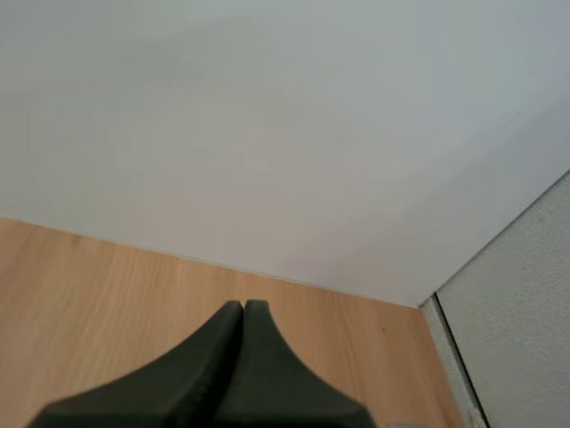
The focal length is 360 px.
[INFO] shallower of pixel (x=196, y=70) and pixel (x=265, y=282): Pixel (x=196, y=70)
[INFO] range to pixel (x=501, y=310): 18.7 inches
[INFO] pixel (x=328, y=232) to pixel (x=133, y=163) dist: 10.1 inches
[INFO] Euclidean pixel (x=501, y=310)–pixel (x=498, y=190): 6.5 inches
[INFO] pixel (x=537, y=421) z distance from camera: 15.9 inches
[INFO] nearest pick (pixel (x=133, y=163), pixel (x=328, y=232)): Pixel (x=133, y=163)
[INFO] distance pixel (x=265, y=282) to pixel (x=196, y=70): 12.3 inches
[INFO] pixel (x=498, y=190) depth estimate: 17.5 inches
